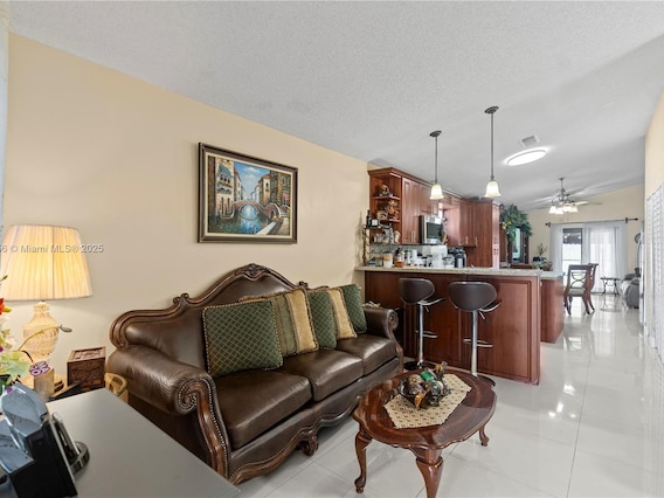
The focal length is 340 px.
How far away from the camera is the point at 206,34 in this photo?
1.96m

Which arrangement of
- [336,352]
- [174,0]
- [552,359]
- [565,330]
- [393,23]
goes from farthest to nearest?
[565,330] > [552,359] > [336,352] > [393,23] > [174,0]

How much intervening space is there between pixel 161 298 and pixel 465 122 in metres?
3.33

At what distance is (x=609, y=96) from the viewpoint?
3480mm

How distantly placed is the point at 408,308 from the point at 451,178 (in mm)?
2701

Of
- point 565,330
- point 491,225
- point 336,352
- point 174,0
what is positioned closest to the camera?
point 174,0

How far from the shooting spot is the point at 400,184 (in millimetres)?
4604

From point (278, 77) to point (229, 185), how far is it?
0.91 meters

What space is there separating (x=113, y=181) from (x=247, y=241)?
3.61 ft

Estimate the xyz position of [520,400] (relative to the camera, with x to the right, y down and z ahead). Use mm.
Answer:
(1573, 1264, 2900)

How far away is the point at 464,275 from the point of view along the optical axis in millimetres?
3640

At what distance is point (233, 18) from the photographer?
74.0 inches

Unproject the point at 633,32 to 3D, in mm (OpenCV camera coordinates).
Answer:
(2116, -1526, 2457)

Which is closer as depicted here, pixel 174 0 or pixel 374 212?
pixel 174 0

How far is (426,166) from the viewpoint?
16.2ft

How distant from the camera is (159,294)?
241cm

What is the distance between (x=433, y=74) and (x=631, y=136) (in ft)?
13.4

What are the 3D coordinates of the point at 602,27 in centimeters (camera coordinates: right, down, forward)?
(180, -148, 233)

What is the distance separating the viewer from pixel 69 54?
1966mm

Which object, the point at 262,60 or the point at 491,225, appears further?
the point at 491,225

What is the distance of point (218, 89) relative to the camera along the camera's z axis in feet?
8.20

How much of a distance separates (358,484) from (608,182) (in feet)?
29.3
